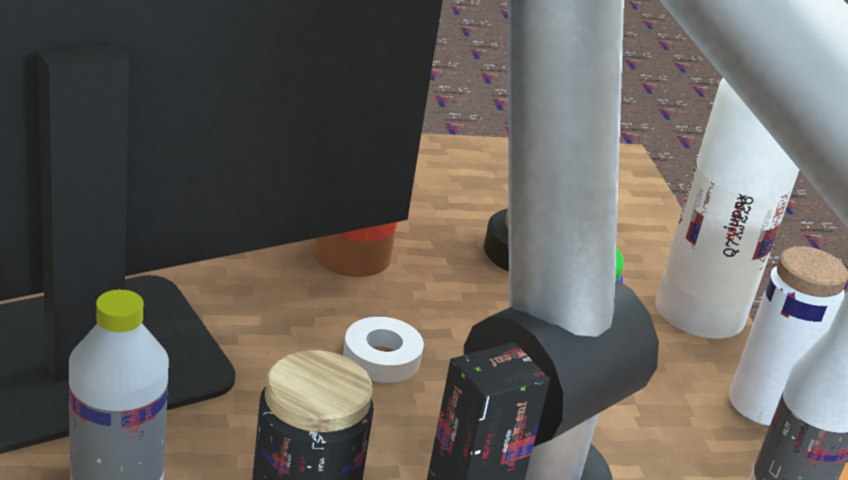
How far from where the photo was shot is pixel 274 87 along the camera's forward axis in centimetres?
96.1

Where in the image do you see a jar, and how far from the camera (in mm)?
(786,327), 1006 mm

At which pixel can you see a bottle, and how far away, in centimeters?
(726, 223), 110.0 centimeters

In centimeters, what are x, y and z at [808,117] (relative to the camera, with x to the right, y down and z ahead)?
(19.3, -6.1, 62.1)

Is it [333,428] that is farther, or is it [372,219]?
[372,219]

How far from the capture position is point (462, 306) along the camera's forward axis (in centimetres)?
115.0

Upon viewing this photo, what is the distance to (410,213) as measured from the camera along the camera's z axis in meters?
1.28

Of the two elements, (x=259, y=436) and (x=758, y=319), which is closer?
(x=259, y=436)

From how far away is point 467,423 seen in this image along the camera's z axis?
2.467 feet

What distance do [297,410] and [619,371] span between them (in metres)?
0.22

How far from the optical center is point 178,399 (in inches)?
38.24

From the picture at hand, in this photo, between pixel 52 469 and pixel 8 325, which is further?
pixel 8 325

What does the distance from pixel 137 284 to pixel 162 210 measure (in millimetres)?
145

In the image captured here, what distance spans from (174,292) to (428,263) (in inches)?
9.94

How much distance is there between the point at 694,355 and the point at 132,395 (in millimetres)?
543

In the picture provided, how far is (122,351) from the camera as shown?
815 mm

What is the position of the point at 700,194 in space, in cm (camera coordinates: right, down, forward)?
(24.8, -4.1, 111.0)

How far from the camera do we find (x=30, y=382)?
96.2cm

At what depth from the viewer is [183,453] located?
93.5 centimetres
